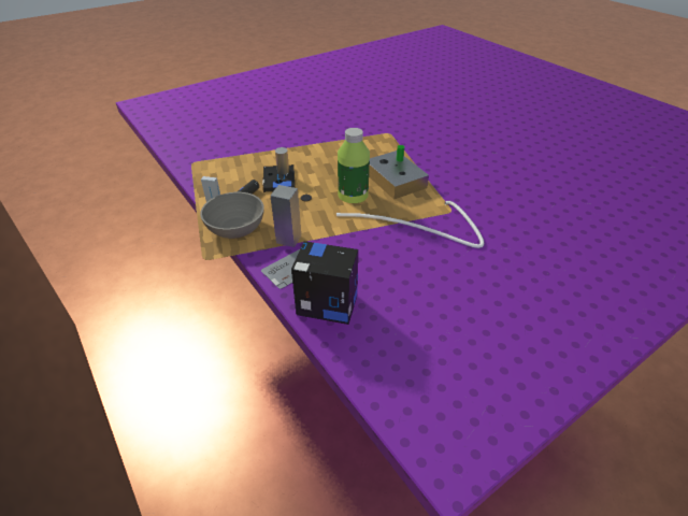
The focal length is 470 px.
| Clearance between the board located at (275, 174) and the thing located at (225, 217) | 0.069 meters |
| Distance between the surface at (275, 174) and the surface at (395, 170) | 0.232 meters |
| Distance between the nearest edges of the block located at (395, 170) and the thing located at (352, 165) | 0.029 meters |
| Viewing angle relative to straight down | 48° |
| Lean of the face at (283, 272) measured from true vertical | 90° |
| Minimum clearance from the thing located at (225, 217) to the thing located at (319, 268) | 0.140 meters |
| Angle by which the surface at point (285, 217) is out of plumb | 0° |
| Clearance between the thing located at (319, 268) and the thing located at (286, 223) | 0.094 meters |
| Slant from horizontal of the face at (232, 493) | 0° |
